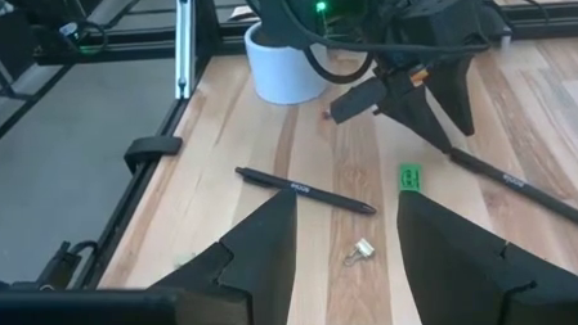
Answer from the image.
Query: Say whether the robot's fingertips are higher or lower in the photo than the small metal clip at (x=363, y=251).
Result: higher
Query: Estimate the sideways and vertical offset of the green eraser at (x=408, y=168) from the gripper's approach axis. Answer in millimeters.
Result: right: 83 millimeters, down: 114 millimeters
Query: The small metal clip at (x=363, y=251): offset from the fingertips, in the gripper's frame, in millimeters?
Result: right: 33 millimeters, down: 150 millimeters, forward: 184 millimeters
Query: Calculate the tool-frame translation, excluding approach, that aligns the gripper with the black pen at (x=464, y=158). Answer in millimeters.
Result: right: 137 millimeters, down: 108 millimeters
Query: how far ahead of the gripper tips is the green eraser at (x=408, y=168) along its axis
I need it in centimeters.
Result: about 26.3 centimeters
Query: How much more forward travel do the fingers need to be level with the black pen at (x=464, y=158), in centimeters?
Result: about 27.2 centimeters
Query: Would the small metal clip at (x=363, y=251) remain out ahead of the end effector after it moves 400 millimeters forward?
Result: nope
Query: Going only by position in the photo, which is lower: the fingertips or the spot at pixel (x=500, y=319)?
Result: the spot at pixel (x=500, y=319)
